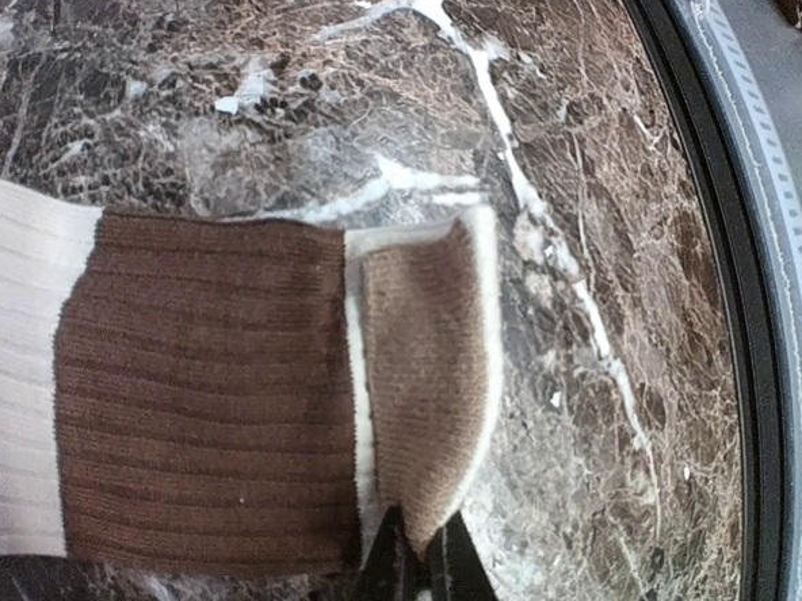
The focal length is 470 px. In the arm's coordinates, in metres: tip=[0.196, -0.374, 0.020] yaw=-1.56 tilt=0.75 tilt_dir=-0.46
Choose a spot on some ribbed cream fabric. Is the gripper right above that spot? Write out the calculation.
Ribbed cream fabric: at (39, 234)
Spot straight below the gripper: (412, 516)
Error right in the picture ≈ -0.087 m
Error up in the picture ≈ 0.060 m
Picture right, in the arm's axes = (cos(yaw), sin(yaw)) = (cos(-1.56), sin(-1.56)) = (0.011, -1.000)
Picture up, in the arm's axes = (-sin(yaw), cos(yaw)) = (1.000, 0.011)
Move = error right · picture right + error up · picture up = -0.087 · (0.011, -1.000) + 0.060 · (1.000, 0.011) = (0.059, 0.088) m
Goal = tip + move = (0.196, -0.374) + (0.059, 0.088) = (0.255, -0.286) m
Distance to move = √(0.059² + 0.088²) = 0.106 m
Lined up (within 0.02 m)? 0.106 ≥ 0.02, so no
